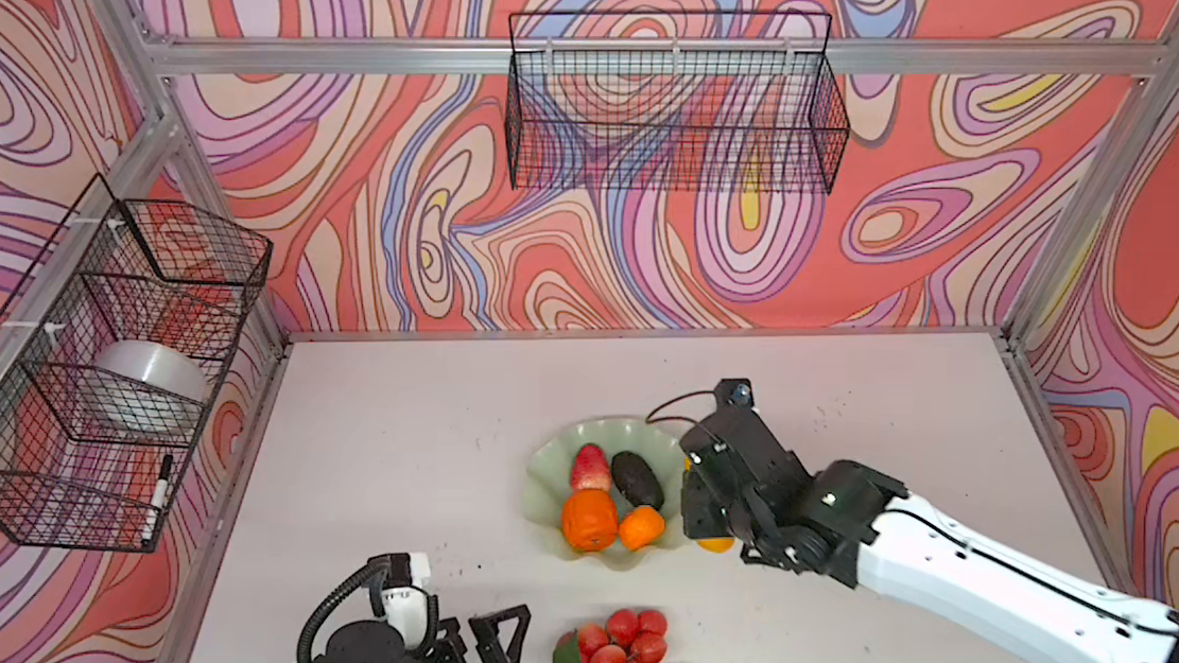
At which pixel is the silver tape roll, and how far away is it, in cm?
(139, 373), 75.5 cm
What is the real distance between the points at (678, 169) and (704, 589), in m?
0.569
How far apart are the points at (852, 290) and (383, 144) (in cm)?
72.9
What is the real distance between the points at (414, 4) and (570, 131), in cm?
23.6
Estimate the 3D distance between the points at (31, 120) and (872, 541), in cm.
86.5
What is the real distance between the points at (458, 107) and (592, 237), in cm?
26.3
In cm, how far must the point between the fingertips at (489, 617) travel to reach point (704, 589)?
30.8
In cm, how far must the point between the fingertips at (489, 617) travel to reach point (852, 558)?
38.2
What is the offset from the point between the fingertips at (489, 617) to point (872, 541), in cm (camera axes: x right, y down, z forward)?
29.9, -11.6, -24.1
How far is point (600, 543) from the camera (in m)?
0.961
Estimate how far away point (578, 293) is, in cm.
123.1
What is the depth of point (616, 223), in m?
1.133
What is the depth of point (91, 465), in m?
0.762
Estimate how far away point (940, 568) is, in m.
0.509
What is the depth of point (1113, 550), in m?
1.043
